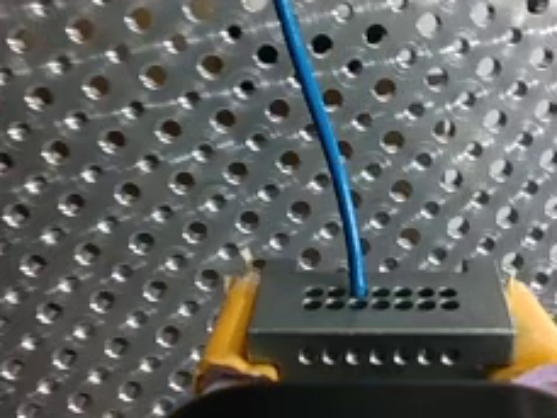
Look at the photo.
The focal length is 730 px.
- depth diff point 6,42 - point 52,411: -4 centimeters
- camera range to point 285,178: 28 centimeters
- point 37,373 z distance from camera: 30 centimeters
